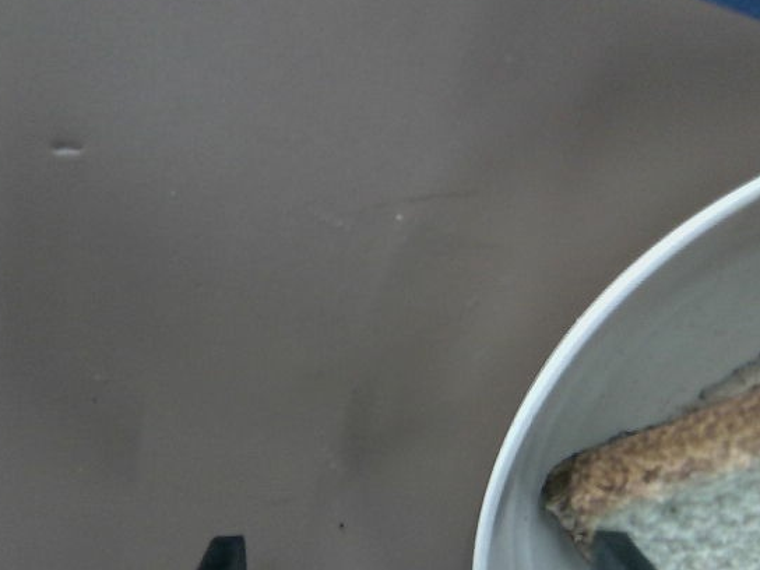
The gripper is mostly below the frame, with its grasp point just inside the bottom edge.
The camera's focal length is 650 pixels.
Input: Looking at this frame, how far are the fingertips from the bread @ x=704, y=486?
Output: ~0.071 meters.
